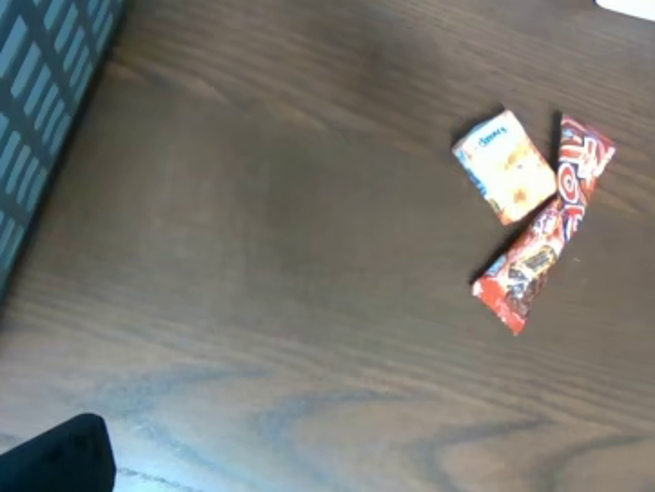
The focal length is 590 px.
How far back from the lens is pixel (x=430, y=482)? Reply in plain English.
In camera coordinates, pixel (x=430, y=482) has a depth of 413 mm.
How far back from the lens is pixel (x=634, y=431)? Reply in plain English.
In camera coordinates, pixel (x=634, y=431) has a depth of 440 mm.
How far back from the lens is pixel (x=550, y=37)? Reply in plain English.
In camera coordinates, pixel (x=550, y=37) has a depth of 491 mm.
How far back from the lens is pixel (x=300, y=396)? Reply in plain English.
In camera coordinates, pixel (x=300, y=396) has a depth of 412 mm.
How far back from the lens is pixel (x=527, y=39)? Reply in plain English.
In camera coordinates, pixel (x=527, y=39) has a depth of 488 mm.
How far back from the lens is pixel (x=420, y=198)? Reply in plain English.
In camera coordinates, pixel (x=420, y=198) has a depth of 449 mm.
